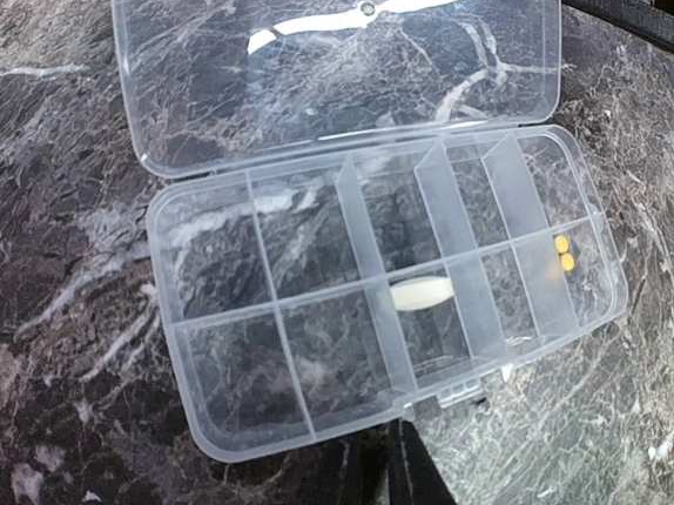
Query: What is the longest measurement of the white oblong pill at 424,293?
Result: 0.7 inches
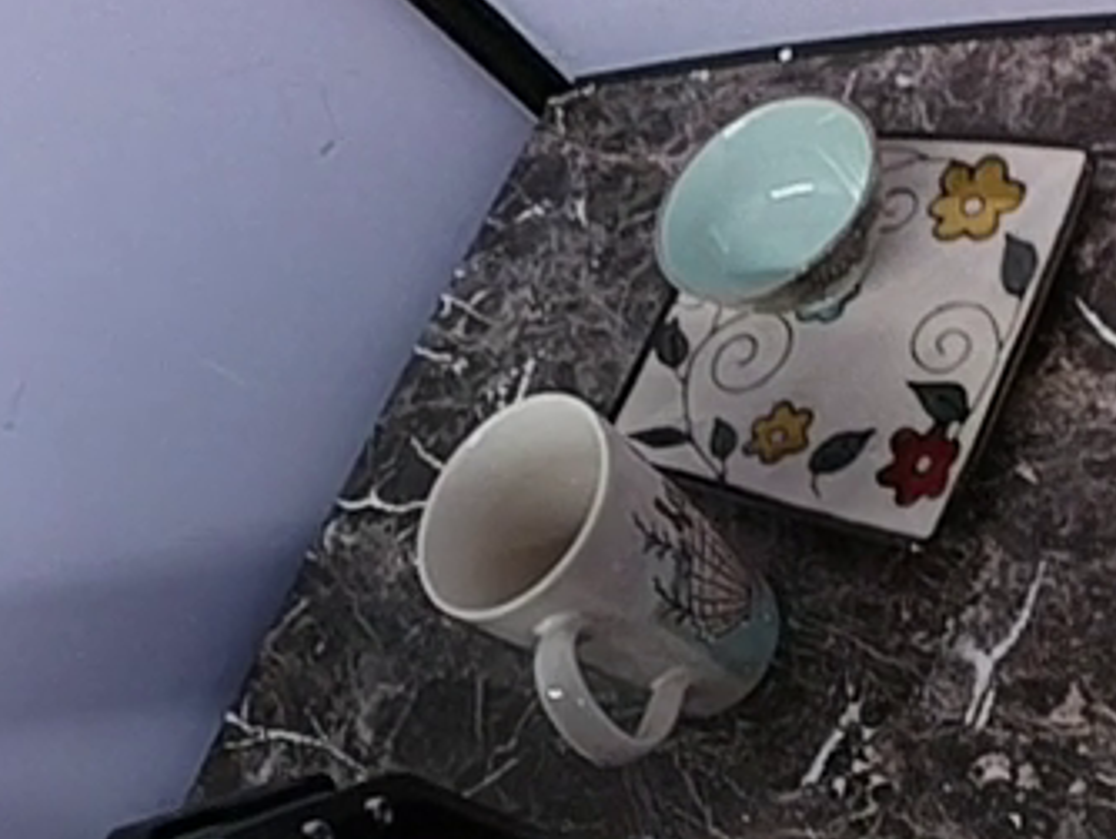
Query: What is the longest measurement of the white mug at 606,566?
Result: 6.0 inches
